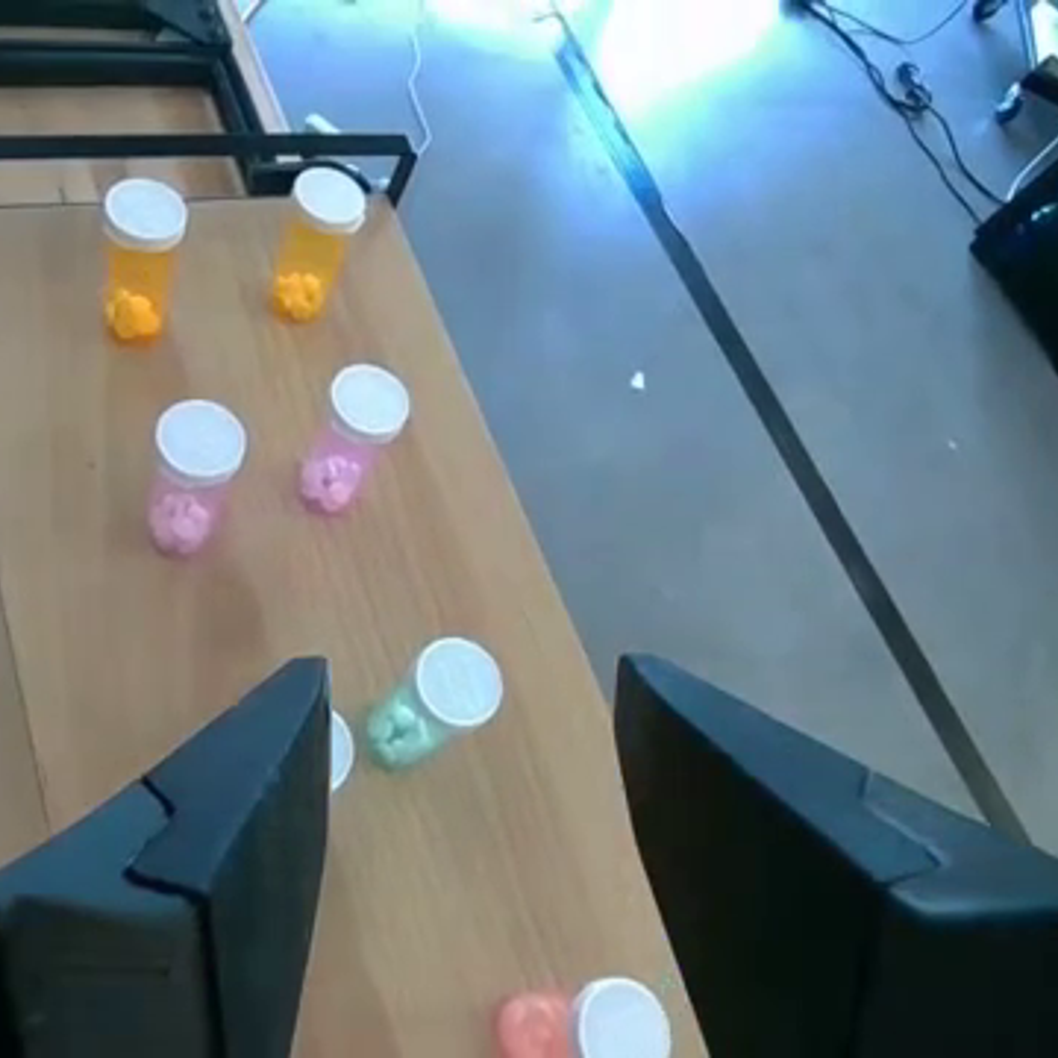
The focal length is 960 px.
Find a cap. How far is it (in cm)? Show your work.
Pixel: (198, 427)
Opposite edges: (157, 443), (245, 443)
Apparent span = 245 - 157 = 88 px
Physical span ≈ 2.5 cm
Distance = focal length × physical span / apparent span = 960 × 2.5 / 88 = 27.3 cm
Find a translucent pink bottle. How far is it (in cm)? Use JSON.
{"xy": [368, 398], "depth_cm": 30.8}
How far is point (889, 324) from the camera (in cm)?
224.9
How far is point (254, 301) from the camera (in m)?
0.391
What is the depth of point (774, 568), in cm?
179.1
